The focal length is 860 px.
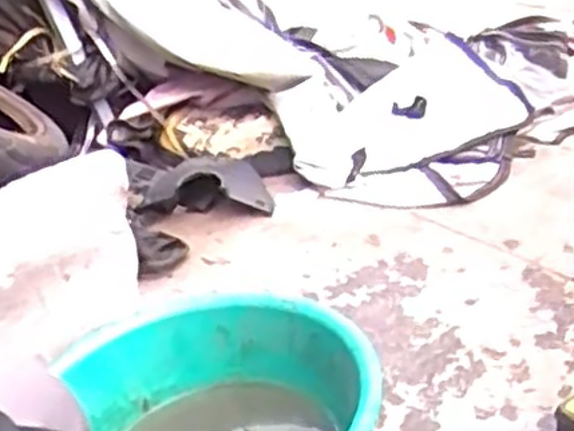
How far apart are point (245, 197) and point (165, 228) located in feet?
0.44

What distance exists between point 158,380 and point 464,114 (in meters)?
0.76

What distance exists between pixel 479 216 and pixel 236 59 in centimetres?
52.0

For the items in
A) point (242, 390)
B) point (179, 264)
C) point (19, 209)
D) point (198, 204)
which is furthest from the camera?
point (198, 204)

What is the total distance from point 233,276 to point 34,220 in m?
0.31

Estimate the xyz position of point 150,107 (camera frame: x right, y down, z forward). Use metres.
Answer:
(-0.232, -0.183, 1.490)

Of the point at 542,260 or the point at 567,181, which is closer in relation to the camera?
the point at 542,260

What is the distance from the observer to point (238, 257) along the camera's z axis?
4.178 ft

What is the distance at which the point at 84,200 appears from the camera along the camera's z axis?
1.08 m

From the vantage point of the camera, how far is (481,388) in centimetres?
91.3

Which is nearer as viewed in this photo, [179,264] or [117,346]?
[117,346]

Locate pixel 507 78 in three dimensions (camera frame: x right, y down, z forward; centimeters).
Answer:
(39.6, -24.5, 153.1)

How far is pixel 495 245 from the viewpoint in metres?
1.16

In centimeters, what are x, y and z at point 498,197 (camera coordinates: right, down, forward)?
(31.7, -2.7, 127.5)

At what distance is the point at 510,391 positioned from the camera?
90.0 centimetres

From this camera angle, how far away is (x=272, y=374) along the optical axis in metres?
0.93

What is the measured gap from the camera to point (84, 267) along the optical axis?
969 millimetres

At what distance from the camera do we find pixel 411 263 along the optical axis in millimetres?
1171

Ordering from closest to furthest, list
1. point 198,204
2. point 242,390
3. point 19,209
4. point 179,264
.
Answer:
point 242,390 < point 19,209 < point 179,264 < point 198,204

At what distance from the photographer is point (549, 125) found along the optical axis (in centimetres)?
143.5

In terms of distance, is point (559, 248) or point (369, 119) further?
point (369, 119)

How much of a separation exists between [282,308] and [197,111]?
677 millimetres

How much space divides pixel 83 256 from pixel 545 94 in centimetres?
86.0
